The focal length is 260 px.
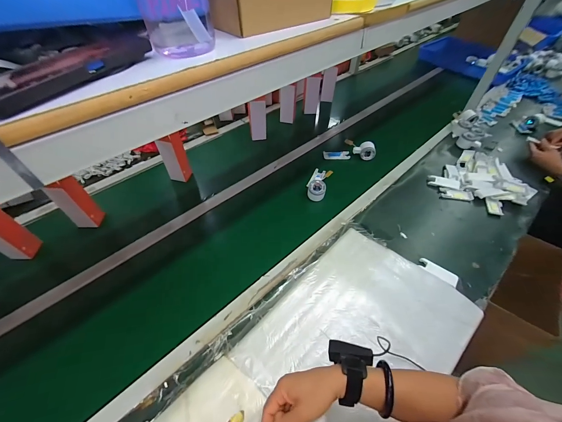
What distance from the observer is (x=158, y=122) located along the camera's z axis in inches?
10.46

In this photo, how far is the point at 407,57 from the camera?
1.721 m

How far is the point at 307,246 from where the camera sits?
76.0 centimetres

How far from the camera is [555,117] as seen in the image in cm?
122.3

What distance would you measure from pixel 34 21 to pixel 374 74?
1.727 meters

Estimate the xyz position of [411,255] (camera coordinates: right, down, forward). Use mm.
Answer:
(381, 131, 747)

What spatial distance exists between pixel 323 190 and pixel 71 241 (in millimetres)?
820

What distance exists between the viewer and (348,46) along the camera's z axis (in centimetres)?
39.8

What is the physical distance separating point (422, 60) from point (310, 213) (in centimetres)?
157.9

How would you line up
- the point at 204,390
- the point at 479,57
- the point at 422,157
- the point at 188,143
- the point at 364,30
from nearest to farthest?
the point at 364,30 < the point at 204,390 < the point at 422,157 < the point at 188,143 < the point at 479,57

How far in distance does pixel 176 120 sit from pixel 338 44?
0.892 feet

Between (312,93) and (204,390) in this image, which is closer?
(204,390)

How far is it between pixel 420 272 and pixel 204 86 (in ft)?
2.263

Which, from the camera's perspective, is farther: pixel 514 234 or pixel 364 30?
pixel 514 234

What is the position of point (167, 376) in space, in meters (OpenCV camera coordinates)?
(-0.241, 0.352, 0.541)

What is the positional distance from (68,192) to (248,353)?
629mm

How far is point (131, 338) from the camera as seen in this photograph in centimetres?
66.7

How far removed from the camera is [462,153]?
1.011 metres

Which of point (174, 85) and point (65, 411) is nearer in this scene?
point (174, 85)

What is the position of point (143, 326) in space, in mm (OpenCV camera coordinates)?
(-373, 313, 690)

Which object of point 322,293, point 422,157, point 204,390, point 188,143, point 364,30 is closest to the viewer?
point 364,30

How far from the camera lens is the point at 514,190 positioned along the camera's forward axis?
856 mm

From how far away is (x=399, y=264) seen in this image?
0.702m
